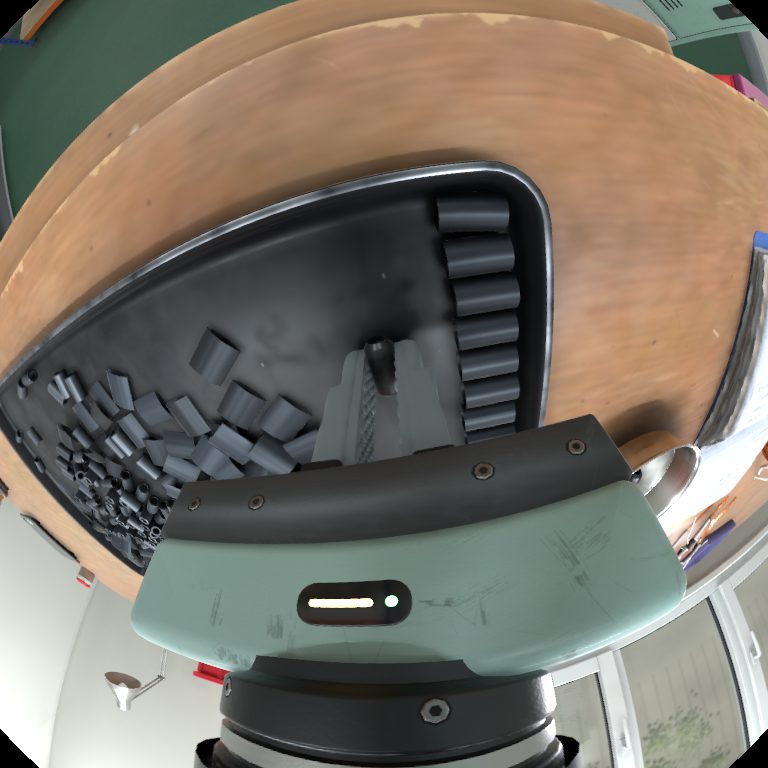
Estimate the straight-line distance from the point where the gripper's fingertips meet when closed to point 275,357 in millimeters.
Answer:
58

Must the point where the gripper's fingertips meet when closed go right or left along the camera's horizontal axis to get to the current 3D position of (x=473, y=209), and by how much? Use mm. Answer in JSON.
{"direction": "right", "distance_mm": 35}

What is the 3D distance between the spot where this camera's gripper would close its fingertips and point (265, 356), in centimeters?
6.3

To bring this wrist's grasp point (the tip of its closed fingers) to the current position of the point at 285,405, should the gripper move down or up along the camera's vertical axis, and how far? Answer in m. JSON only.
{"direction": "down", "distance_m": 0.022}

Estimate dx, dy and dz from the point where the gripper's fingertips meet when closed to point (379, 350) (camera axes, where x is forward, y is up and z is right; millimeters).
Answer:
(-18, 4, -2)

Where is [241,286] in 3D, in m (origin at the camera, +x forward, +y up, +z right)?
(0.134, 0.047, -0.069)

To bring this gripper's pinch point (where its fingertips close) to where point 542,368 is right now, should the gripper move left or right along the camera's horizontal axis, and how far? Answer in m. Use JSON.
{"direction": "right", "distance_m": 0.076}

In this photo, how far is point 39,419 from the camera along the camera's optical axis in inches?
7.43

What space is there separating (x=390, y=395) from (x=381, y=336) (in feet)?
0.093

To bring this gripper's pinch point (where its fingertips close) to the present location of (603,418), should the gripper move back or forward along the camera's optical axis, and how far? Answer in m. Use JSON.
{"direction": "forward", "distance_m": 0.034}

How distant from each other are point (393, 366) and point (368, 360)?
12 mm

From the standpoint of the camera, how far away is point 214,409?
175mm

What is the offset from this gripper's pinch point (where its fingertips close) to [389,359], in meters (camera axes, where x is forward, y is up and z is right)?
(-0.014, 0.001, 0.002)

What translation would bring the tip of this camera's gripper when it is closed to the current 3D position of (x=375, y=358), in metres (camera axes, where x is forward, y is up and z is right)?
(-0.016, 0.001, -0.004)

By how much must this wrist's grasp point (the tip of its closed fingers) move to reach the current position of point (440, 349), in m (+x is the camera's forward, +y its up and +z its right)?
(0.002, 0.007, 0.028)

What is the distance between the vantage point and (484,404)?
0.519 feet

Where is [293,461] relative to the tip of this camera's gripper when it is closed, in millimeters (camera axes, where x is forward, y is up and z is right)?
(37, -60, -58)

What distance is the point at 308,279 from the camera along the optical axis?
5.28 inches

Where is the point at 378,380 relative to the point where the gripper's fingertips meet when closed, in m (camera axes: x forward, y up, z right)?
(-0.009, -0.009, -0.003)
